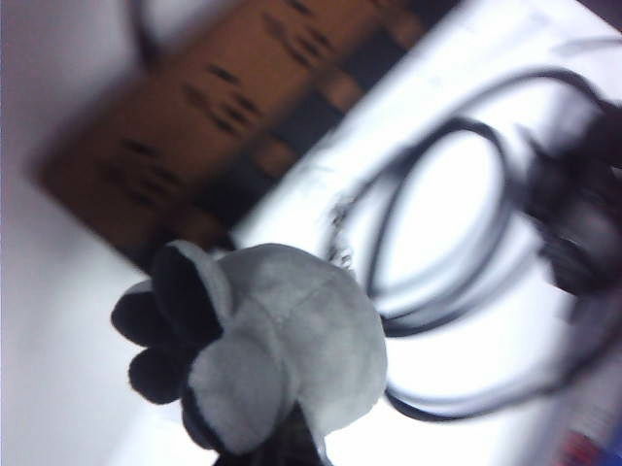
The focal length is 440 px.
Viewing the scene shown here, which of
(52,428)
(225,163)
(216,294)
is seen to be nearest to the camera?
(216,294)

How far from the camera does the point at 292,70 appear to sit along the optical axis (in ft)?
0.62

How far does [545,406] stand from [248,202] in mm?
281

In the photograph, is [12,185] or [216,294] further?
[12,185]

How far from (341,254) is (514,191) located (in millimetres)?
121

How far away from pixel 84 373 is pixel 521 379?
27.7 cm

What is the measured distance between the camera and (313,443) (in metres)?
0.08

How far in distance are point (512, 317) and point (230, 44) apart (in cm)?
24.7

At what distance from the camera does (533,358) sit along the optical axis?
315mm

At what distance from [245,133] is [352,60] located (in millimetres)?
60

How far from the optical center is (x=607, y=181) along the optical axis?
266 millimetres

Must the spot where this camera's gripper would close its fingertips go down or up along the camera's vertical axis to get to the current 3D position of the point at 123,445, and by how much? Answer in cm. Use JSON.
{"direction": "down", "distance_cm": 6.9}

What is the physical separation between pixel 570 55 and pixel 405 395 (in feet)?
0.78

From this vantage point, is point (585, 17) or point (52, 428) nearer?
point (52, 428)

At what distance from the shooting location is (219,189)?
0.18 metres

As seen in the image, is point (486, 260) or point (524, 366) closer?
point (486, 260)

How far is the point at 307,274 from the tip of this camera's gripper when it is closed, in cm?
3.0

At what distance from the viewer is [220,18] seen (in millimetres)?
174

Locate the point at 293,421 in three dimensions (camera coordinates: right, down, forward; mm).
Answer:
(-5, 37, 87)

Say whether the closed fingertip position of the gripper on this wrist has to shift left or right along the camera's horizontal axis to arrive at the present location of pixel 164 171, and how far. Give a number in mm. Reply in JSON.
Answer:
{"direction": "left", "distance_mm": 51}

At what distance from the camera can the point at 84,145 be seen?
16.1 cm

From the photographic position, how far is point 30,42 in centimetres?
18.1

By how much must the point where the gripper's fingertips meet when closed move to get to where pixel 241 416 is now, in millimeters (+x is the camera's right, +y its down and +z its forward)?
(-4, -5, -19)

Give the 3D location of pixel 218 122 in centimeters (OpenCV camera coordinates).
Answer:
(-4.0, -4.4, 17.9)

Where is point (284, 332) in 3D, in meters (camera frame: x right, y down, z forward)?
(-0.007, 0.022, 0.094)

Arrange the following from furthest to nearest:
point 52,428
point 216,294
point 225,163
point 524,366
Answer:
point 524,366 > point 52,428 > point 225,163 > point 216,294

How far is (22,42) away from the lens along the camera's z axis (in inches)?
7.08
